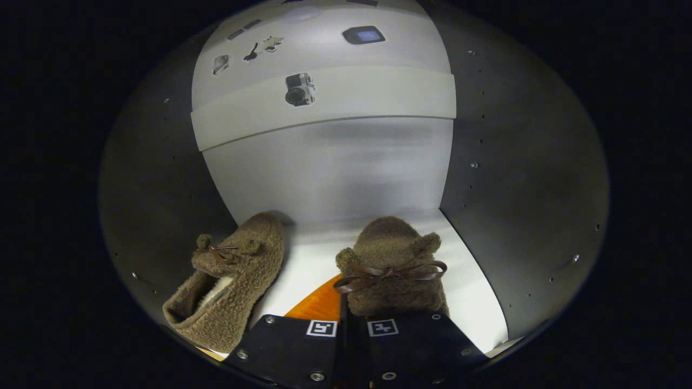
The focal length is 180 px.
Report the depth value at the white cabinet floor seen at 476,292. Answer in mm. 133 millimetres
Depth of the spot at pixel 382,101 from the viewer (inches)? 7.2 inches
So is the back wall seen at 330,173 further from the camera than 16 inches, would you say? No
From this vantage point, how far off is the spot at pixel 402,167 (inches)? 9.6 inches
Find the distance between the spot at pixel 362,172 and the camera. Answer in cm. 24.5 centimetres
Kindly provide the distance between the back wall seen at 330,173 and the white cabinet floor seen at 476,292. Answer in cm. 25.5 centimetres
